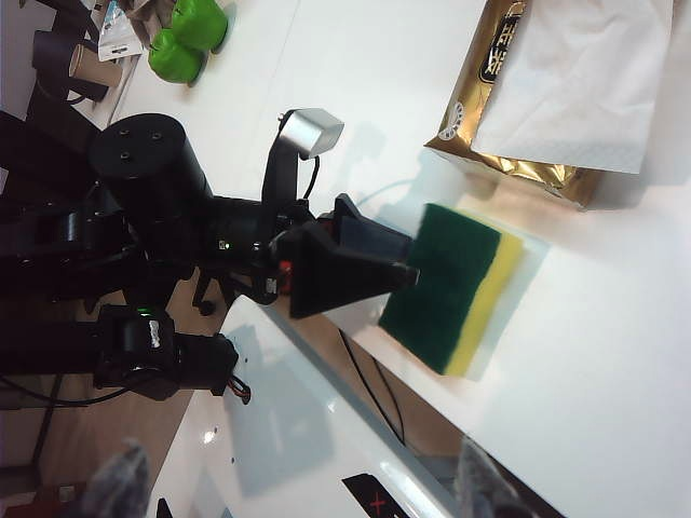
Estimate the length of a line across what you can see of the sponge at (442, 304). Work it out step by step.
Actual size ≈ 10.0 cm
Edge pixels: (420, 359), (477, 221)
Apparent size = sqrt((477 - 420)^2 + (359 - 221)^2) = 149 px
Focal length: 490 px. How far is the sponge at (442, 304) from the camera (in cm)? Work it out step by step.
Distance from the camera = focal length * actual size / apparent size = 490 * 10.0 / 149 = 32.9 cm
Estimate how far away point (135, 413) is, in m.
2.560
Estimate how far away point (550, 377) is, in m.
0.297
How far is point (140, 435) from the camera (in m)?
2.465
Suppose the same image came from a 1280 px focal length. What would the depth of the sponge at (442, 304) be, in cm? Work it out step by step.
Distance from the camera = focal length * actual size / apparent size = 1280 * 10.0 / 149 = 85.9 cm
